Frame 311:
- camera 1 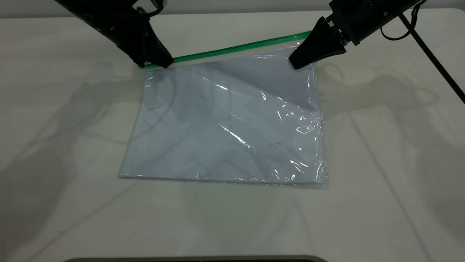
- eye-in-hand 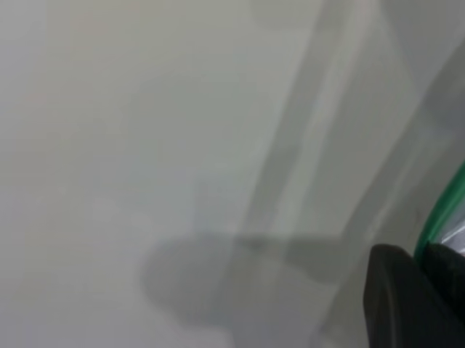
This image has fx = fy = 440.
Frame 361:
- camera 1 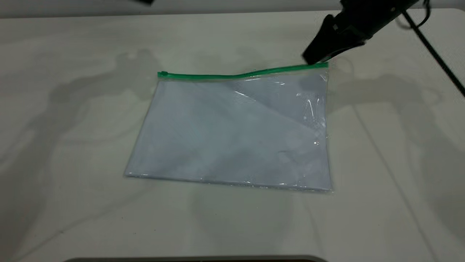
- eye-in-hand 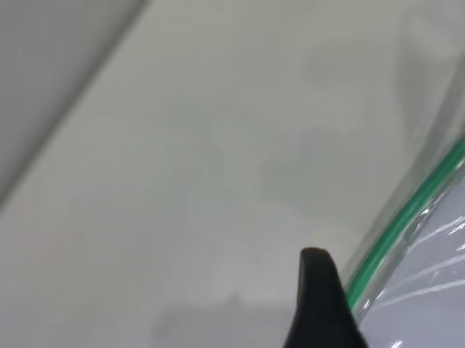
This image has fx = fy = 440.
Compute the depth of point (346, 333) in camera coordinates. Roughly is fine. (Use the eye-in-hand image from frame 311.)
About 177 millimetres from the camera.

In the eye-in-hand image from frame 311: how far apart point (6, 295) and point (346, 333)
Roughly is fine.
Just about 136 millimetres.

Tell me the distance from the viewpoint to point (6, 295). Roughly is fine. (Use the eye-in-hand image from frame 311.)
181 millimetres from the camera.

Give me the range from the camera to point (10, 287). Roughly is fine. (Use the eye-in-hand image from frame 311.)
Around 181 millimetres.

